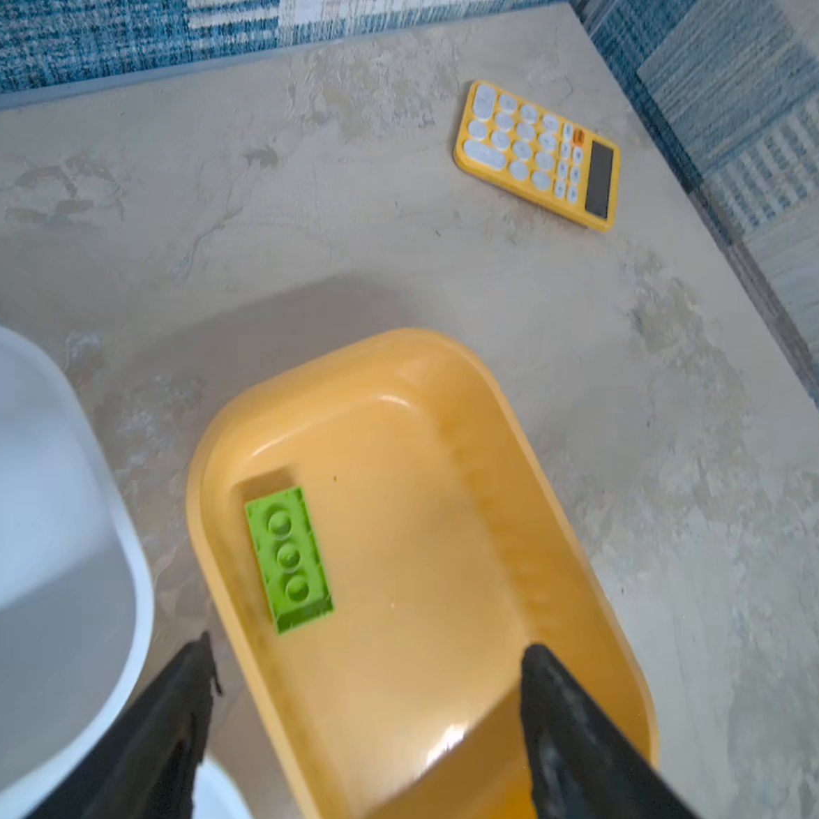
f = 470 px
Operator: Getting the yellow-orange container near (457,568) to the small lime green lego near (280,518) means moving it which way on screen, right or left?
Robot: Left
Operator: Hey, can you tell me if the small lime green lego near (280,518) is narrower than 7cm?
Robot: Yes
